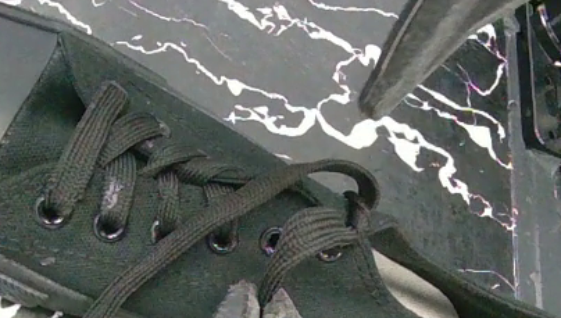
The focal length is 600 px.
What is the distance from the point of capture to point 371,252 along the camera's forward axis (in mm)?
184

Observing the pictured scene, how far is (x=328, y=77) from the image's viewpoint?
297mm

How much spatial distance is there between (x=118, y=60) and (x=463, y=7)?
126mm

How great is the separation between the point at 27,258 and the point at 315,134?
15.1 centimetres

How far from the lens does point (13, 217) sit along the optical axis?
15.6cm

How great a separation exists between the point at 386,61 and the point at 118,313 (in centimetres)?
10.9

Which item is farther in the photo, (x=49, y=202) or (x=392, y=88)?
(x=49, y=202)

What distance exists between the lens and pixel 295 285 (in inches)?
7.19

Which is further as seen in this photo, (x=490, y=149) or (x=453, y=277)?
(x=490, y=149)

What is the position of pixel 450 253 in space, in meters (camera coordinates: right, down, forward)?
(0.085, 0.047, 0.299)

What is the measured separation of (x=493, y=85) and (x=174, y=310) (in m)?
0.27

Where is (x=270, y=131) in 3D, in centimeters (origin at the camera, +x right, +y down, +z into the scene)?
(-0.5, -1.2, 26.6)

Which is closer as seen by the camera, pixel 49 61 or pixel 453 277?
pixel 49 61

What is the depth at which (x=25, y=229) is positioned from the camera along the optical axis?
0.517 ft

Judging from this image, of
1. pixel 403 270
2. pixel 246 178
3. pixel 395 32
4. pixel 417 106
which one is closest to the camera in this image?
pixel 395 32

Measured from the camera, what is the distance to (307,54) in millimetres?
295

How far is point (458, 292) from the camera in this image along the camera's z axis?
0.675ft

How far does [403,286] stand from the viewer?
0.659ft

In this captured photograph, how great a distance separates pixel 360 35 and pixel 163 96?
0.15m

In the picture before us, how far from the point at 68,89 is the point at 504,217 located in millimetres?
247

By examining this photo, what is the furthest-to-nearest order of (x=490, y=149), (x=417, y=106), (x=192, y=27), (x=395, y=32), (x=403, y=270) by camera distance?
(x=490, y=149) > (x=417, y=106) > (x=192, y=27) > (x=403, y=270) > (x=395, y=32)

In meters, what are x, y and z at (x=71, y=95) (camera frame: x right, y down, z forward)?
(-0.061, -0.018, 0.177)

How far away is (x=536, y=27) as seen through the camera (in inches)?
15.76
